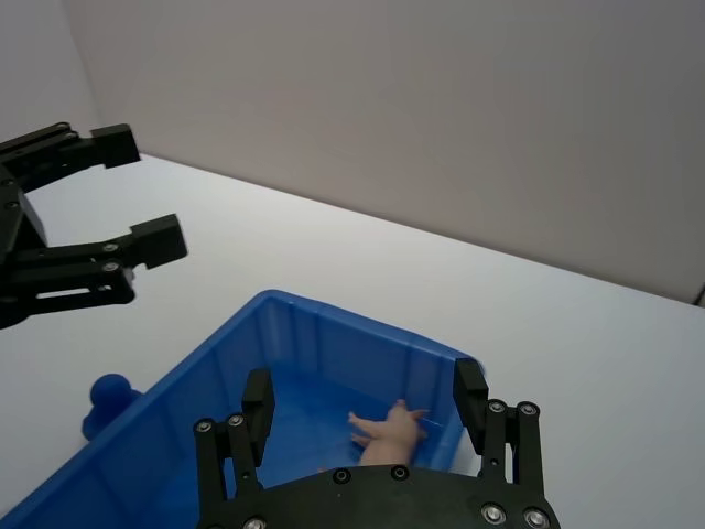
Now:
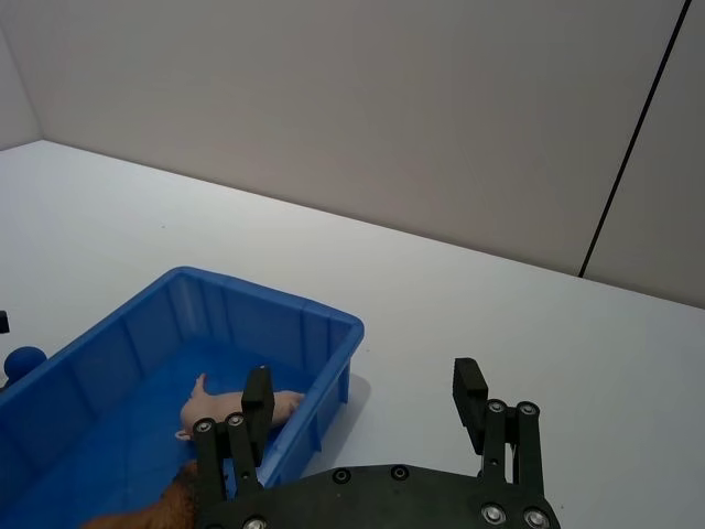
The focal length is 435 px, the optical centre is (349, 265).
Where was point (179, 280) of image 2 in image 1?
[267, 305]
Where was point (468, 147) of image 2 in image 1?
[572, 161]
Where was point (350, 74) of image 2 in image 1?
[440, 81]
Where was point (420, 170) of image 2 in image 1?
[512, 185]
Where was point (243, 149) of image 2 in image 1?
[314, 158]
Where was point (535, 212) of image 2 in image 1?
[648, 234]
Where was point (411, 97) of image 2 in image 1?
[509, 106]
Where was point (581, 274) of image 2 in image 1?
[696, 302]
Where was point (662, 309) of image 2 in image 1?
out of view
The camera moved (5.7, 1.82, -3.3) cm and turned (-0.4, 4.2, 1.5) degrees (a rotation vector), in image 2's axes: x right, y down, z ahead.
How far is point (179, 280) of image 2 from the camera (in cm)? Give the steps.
Match in image 1: (267, 305)
Lens distortion: small
Without the rotation = (267, 305) rotated by (0.4, -4.2, -1.5) degrees = (235, 305)
Disparity in x = 235 - 179 = 56 px
Pixels from centre = 235 - 349 = -114 px
Depth = (focal length * move right - pixels from centre * move ahead) / disparity = (435 * 5.7 - (-114) * (-3.3)) / 56 = (2479.5 - 376.2) / 56 = 2103.3 / 56 = 37.6 cm
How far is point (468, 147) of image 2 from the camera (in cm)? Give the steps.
Match in image 1: (572, 161)
Lens distortion: small
Without the rotation = (572, 161) rotated by (0.4, -4.2, -1.5) degrees = (531, 156)
Disparity in x = 531 - 468 = 63 px
Pixels from centre = 531 - 349 = 182 px
Depth = (focal length * move right - pixels from centre * move ahead) / disparity = (435 * 5.7 - 182 * (-3.3)) / 63 = (2479.5 - (-600.6)) / 63 = 3080.1 / 63 = 48.9 cm
